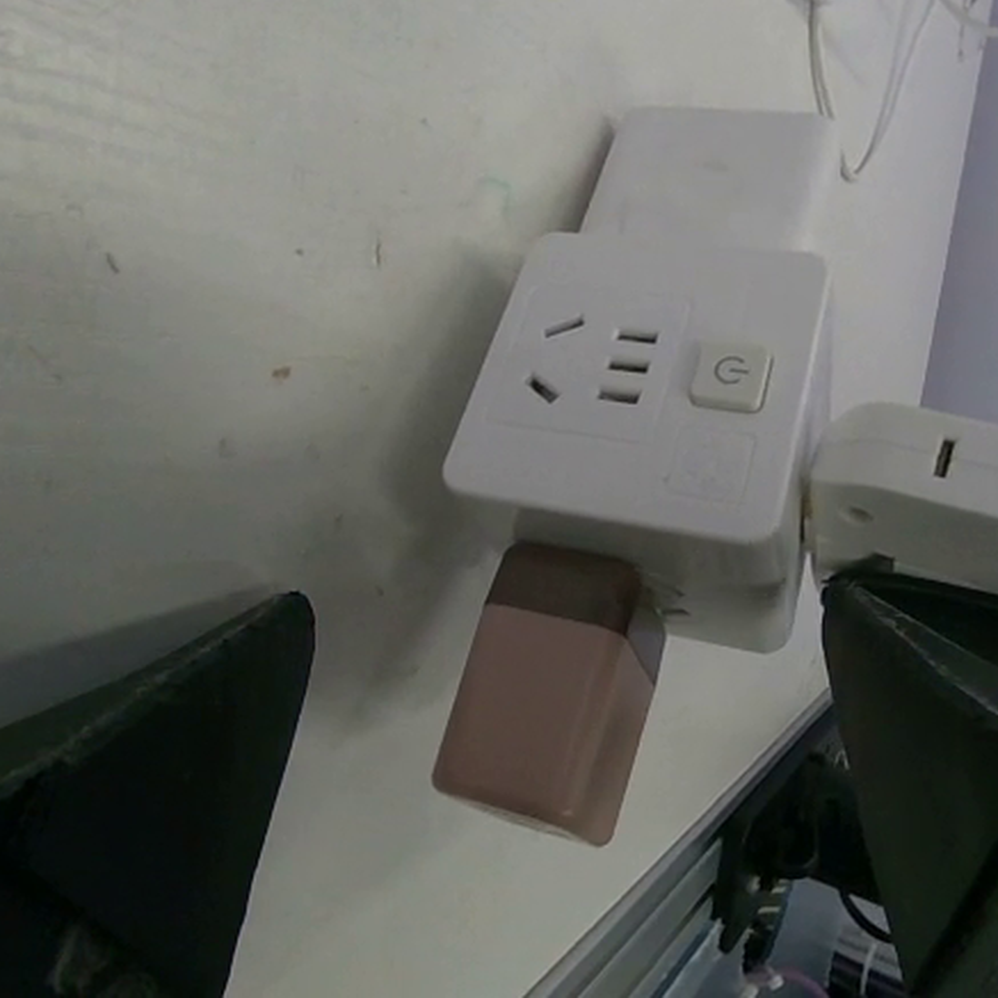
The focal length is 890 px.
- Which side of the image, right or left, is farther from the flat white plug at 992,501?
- left
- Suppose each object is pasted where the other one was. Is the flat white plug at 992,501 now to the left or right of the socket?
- left
